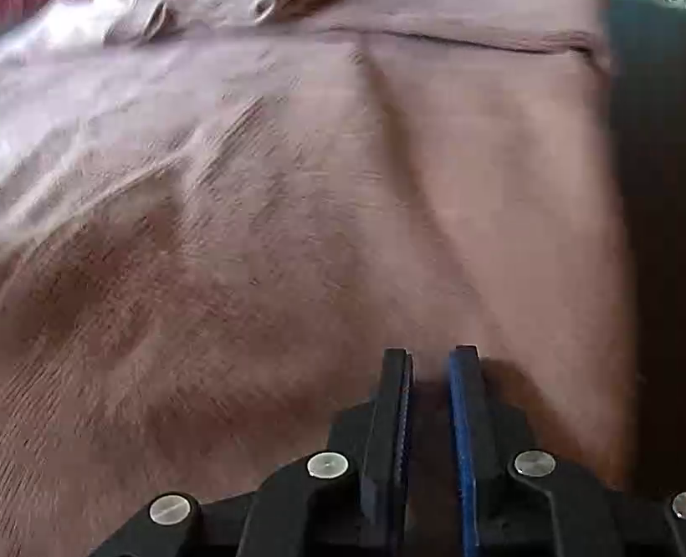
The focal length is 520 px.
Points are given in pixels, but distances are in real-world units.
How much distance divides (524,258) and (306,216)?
70 millimetres

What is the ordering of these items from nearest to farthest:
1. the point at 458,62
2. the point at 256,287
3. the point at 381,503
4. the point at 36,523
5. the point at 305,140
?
1. the point at 381,503
2. the point at 36,523
3. the point at 256,287
4. the point at 305,140
5. the point at 458,62

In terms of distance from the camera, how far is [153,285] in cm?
15.2

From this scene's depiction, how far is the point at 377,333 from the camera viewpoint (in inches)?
5.32

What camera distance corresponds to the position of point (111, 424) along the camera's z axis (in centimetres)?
12.1

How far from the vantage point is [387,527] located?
0.233 ft

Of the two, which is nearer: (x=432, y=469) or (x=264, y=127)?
(x=432, y=469)

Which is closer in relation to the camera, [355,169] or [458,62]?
[355,169]

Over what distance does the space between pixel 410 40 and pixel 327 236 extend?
175 mm

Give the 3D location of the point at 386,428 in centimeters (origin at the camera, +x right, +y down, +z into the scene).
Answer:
(0.7, 2.7, 9.1)

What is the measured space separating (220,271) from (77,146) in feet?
0.414

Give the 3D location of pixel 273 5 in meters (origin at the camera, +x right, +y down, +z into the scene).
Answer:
(-0.049, -0.167, 0.287)

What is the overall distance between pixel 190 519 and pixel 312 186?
0.127m

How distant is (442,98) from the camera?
227mm

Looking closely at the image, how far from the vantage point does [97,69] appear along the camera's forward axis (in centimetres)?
29.1

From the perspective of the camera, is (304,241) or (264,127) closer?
(304,241)

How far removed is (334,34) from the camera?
0.940 feet

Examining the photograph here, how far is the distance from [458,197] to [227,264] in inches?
3.15

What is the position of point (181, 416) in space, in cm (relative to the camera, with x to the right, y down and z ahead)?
(-4.1, 3.4, 12.1)

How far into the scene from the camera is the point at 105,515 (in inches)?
4.13

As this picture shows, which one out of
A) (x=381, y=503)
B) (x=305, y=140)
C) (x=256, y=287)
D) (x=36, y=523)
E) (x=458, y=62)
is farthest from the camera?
(x=458, y=62)

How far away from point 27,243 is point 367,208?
0.411ft

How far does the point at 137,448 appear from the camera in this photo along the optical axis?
0.384 ft
